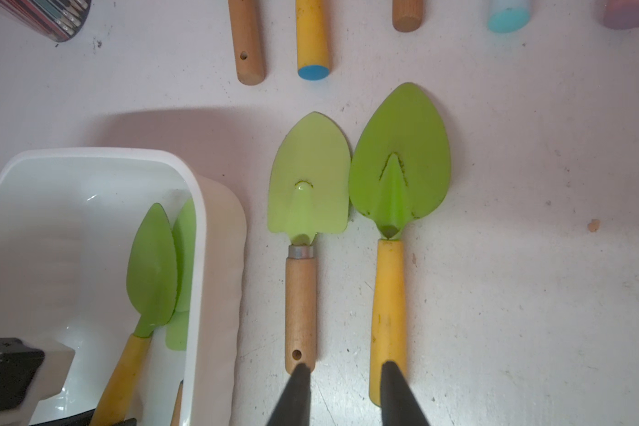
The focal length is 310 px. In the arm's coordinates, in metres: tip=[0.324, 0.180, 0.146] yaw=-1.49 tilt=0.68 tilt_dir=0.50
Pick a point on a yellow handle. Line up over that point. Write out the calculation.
Yellow handle: at (390, 305)
Going straight down, the gripper lands at: (398, 315)
Offset right in the image ≈ -0.005 m
Offset up in the image ≈ 0.005 m
Image right, in the arm's axes = (cos(yaw), sin(yaw)) = (cos(-1.49), sin(-1.49)) = (0.081, -0.997)
Image up, in the arm's axes = (-sin(yaw), cos(yaw)) = (0.997, 0.081)
Move = offset right × image right + offset up × image up = -0.005 × (0.081, -0.997) + 0.005 × (0.997, 0.081) = (0.005, 0.005) m
Goal = tip + move = (0.324, 0.180) + (0.005, 0.005) = (0.329, 0.185) m
Distance to move = √(0.005² + 0.005²) = 0.007 m
Already lined up (within 0.02 m)? 0.007 < 0.02, so yes
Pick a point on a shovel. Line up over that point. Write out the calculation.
Shovel: at (400, 170)
Going straight down, the gripper lands at: (398, 315)
Offset right in the image ≈ 0.003 m
Offset up in the image ≈ 0.088 m
Image right, in the arm's axes = (cos(yaw), sin(yaw)) = (cos(-1.49), sin(-1.49)) = (0.081, -0.997)
Image up, in the arm's axes = (-sin(yaw), cos(yaw)) = (0.997, 0.081)
Move = offset right × image right + offset up × image up = 0.003 × (0.081, -0.997) + 0.088 × (0.997, 0.081) = (0.088, 0.004) m
Goal = tip + move = (0.324, 0.180) + (0.088, 0.004) = (0.412, 0.184) m
Distance to move = √(0.088² + 0.004²) = 0.088 m
Already lined up (within 0.02 m)? 0.088 ≥ 0.02, so no
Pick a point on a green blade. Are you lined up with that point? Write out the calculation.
Green blade: at (308, 193)
Going straight down, the gripper lands at: (398, 315)
Offset right in the image ≈ -0.069 m
Offset up in the image ≈ 0.079 m
Image right, in the arm's axes = (cos(yaw), sin(yaw)) = (cos(-1.49), sin(-1.49)) = (0.081, -0.997)
Image up, in the arm's axes = (-sin(yaw), cos(yaw)) = (0.997, 0.081)
Move = offset right × image right + offset up × image up = -0.069 × (0.081, -0.997) + 0.079 × (0.997, 0.081) = (0.073, 0.075) m
Goal = tip + move = (0.324, 0.180) + (0.073, 0.075) = (0.397, 0.255) m
Distance to move = √(0.073² + 0.075²) = 0.105 m
Lined up (within 0.02 m)? 0.105 ≥ 0.02, so no
